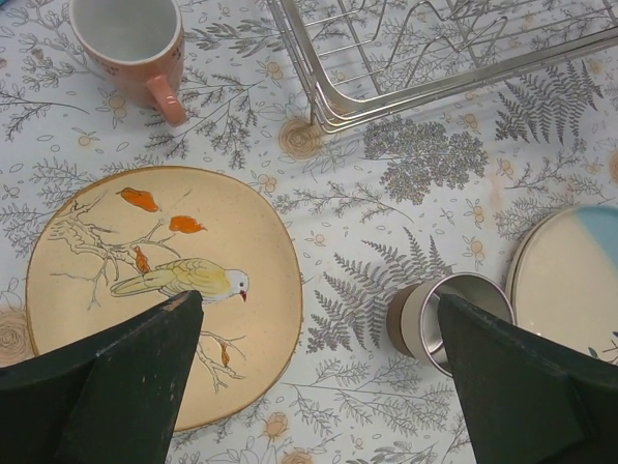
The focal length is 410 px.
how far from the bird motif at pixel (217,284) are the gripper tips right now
20cm.
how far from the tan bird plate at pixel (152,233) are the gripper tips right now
22cm.
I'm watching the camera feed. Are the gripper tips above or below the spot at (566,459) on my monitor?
Above.
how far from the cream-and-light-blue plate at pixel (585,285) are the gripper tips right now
36cm.
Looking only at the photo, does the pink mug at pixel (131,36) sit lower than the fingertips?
No.
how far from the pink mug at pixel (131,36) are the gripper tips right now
28cm.
